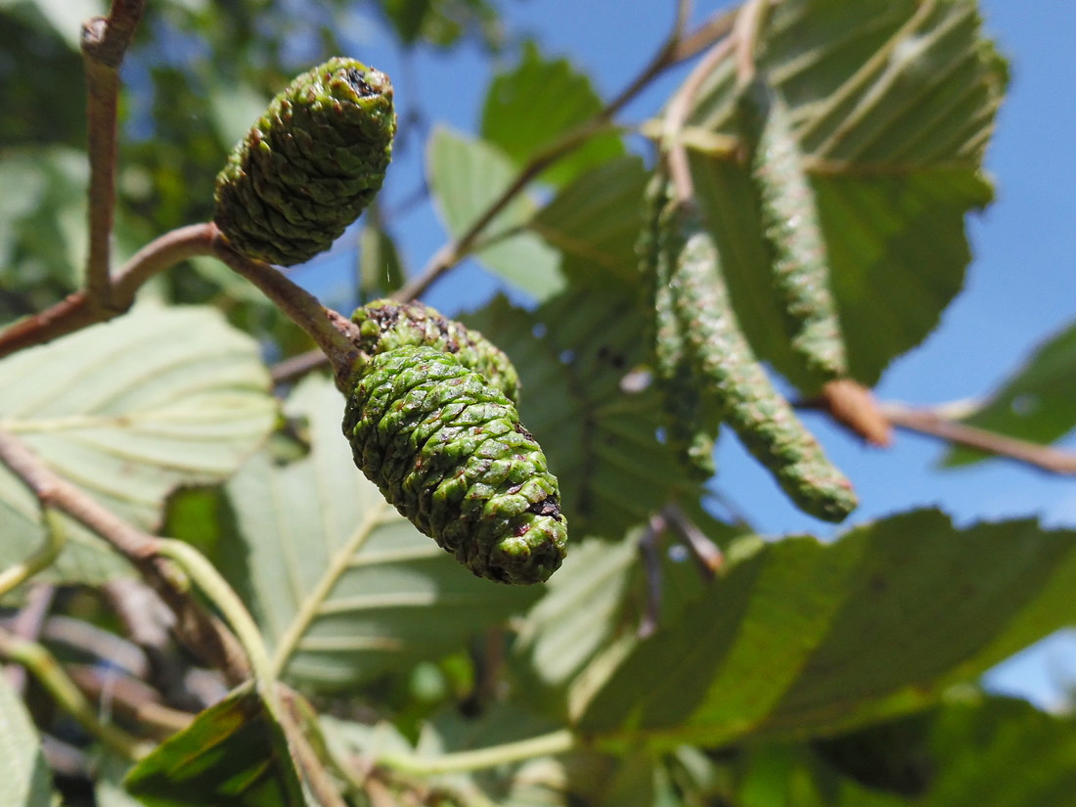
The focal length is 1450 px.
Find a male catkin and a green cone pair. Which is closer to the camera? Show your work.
Male catkin: pixel (794, 236), depth ≈ 10.4 cm
Green cone pair: pixel (453, 442), depth ≈ 7.5 cm
Comparison: 7.5 < 10.4
Answer: green cone pair
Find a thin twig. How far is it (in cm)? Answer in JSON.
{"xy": [298, 309], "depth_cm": 8.1}
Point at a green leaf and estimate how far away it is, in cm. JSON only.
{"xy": [346, 563], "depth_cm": 13.3}
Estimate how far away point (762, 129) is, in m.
0.114
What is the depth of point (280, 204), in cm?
8.2
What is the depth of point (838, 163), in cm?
13.3
